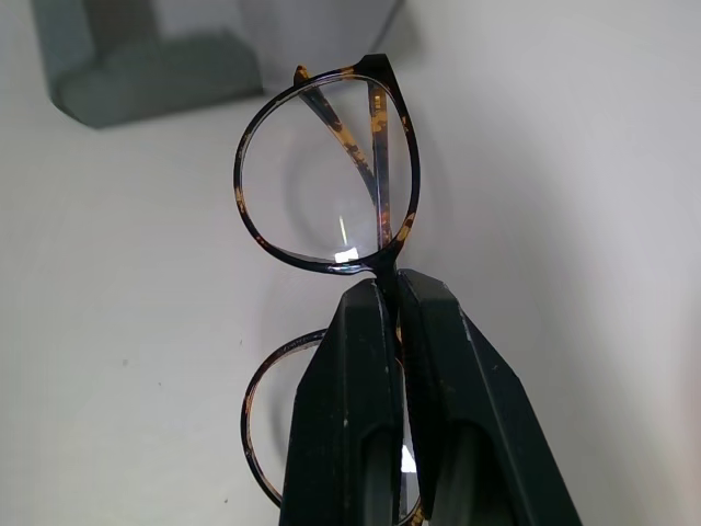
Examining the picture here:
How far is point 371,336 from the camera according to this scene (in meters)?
0.073

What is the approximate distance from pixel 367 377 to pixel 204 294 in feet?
0.262

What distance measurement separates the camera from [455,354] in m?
0.068

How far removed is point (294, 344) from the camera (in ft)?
0.420

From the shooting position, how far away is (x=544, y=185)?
165 millimetres

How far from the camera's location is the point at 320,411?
6.3 centimetres

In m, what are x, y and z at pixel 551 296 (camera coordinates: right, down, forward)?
(0.072, 0.012, 0.151)

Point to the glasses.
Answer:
(330, 174)

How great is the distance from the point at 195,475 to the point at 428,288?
8.5 centimetres

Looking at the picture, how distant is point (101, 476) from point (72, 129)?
0.345 ft

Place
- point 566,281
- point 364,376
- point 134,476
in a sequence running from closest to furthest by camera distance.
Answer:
point 364,376
point 134,476
point 566,281

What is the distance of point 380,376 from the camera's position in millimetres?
66

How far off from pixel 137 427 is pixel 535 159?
0.164 metres

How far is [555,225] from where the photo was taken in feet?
0.529

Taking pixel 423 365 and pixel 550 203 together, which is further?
pixel 550 203

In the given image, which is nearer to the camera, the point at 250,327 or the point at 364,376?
the point at 364,376

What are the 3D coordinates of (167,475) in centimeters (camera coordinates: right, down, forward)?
(-4.8, 5.8, 11.7)

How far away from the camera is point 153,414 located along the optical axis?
0.397ft
